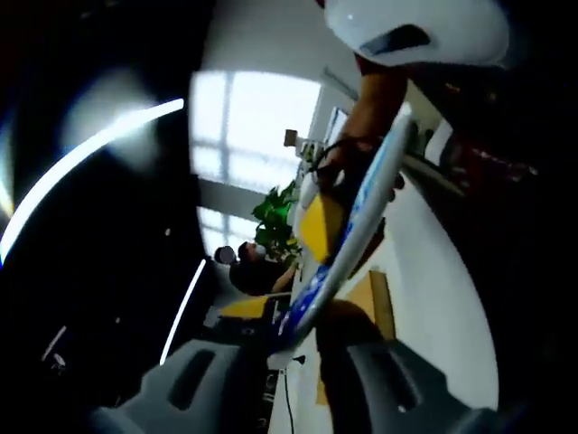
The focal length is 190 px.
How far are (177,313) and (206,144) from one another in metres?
3.241

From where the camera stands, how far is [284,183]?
9.222 feet

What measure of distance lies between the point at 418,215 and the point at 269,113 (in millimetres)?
2364

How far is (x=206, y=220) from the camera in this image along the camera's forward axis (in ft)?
11.802

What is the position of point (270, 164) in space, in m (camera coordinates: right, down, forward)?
(-0.345, -0.727, 2.622)

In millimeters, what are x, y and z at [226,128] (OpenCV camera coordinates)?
(-961, -1210, 2341)

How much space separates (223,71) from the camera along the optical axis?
1791 millimetres

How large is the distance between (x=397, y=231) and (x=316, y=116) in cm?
218.8

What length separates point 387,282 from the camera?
248 millimetres

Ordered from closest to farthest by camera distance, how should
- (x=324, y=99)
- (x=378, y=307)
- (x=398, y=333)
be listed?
1. (x=398, y=333)
2. (x=378, y=307)
3. (x=324, y=99)

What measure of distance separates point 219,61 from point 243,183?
76.19 inches

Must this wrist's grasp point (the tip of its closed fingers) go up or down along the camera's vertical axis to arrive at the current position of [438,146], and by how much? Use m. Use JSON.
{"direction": "up", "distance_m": 0.180}

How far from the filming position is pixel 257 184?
2.887 metres

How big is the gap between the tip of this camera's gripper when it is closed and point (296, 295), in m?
1.093

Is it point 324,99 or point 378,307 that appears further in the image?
point 324,99

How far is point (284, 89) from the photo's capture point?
1905 mm

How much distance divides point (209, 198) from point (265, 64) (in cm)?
243.1

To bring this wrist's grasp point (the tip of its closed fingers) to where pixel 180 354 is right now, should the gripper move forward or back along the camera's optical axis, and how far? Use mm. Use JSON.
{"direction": "back", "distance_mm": 76}

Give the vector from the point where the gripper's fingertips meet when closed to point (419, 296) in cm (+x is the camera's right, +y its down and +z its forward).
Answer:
(14.8, 4.4, 4.6)

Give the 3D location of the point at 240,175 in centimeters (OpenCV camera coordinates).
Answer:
(-84.1, -61.1, 282.7)

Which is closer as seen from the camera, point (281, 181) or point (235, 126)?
point (235, 126)

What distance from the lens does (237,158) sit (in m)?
2.634

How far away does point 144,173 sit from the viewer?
198.8cm

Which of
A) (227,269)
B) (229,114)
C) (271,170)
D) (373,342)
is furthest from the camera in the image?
(227,269)

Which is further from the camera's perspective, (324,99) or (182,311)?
(182,311)

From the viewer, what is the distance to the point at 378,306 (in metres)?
0.216

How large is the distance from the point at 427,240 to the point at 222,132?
9.097ft
